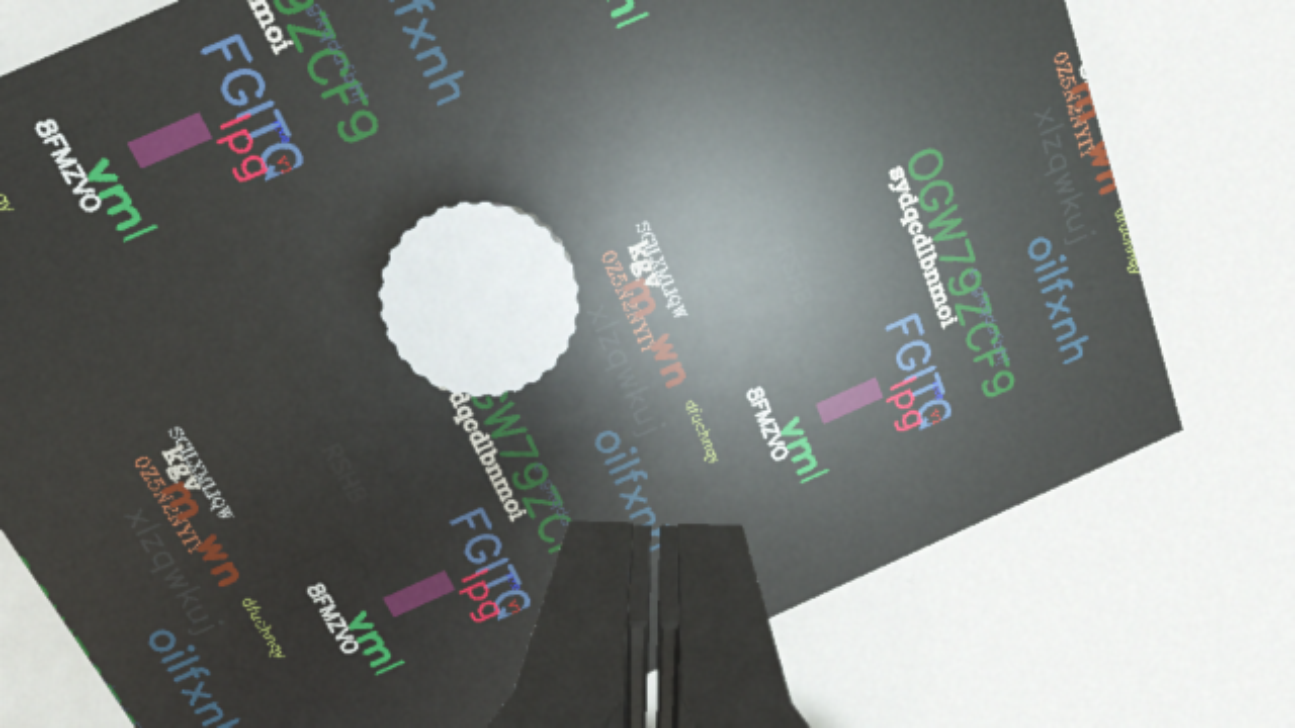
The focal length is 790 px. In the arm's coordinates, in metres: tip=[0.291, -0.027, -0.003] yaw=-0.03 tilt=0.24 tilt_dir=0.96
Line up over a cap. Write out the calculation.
Cap: at (480, 298)
Where the gripper would land: (619, 446)
Error right in the image ≈ -0.024 m
Error up in the image ≈ 0.033 m
Image right, in the arm's axes = (cos(yaw), sin(yaw)) = (cos(-0.03), sin(-0.03)) = (1.000, -0.030)
Image up, in the arm's axes = (-sin(yaw), cos(yaw)) = (0.030, 1.000)
Move = error right × image right + error up × image up = -0.024 × (1.000, -0.030) + 0.033 × (0.030, 1.000) = (-0.023, 0.034) m
New position = tip + move = (0.291, -0.027) + (-0.023, 0.034) = (0.268, 0.007) m
Distance to move = √((-0.023)² + 0.034²) = 0.041 m
Lined up already (within 0.02 m)? 0.041 ≥ 0.02, so no
